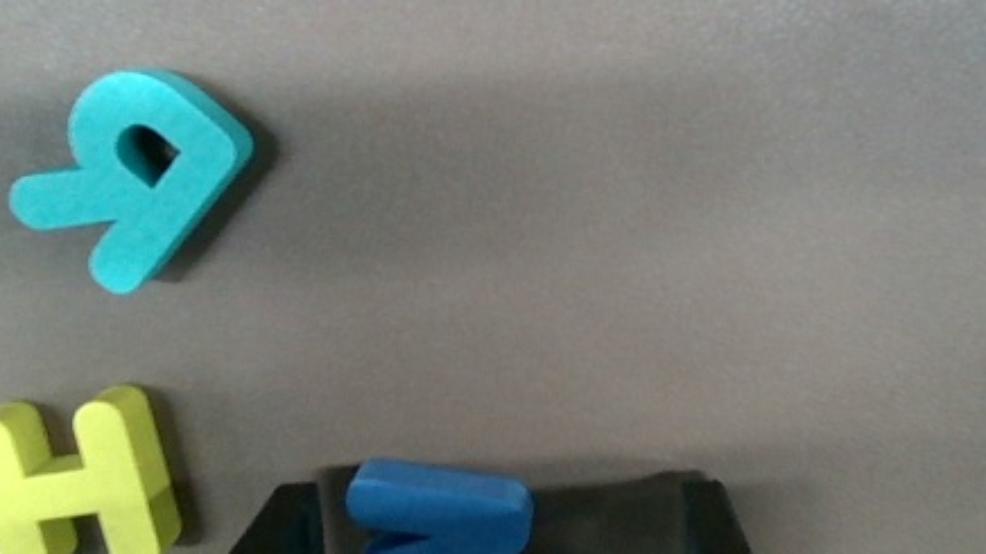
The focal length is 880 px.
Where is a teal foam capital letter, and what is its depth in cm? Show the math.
Pixel: (118, 186)
Endpoints: (88, 225), (196, 89)
Apparent span = sqrt((196 - 88)^2 + (225 - 89)^2) = 174 px
Real span: about 2.9 cm
Depth = focal length * real span / apparent span = 880 * 2.9 / 174 = 14.7 cm
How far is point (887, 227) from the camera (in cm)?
14.4
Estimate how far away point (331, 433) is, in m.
0.154
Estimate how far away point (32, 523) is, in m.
0.150
